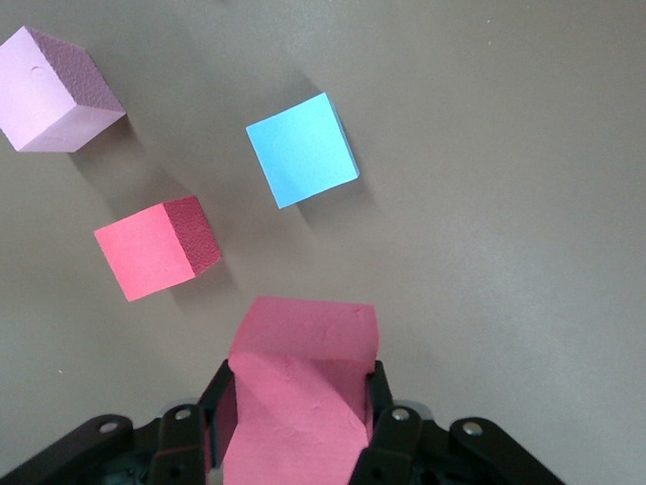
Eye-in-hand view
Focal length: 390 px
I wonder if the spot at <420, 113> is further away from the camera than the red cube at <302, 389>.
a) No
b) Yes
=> b
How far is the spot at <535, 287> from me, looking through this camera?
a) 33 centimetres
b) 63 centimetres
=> a
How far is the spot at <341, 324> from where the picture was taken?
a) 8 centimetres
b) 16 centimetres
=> b
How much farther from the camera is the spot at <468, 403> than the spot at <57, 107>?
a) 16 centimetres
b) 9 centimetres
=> b
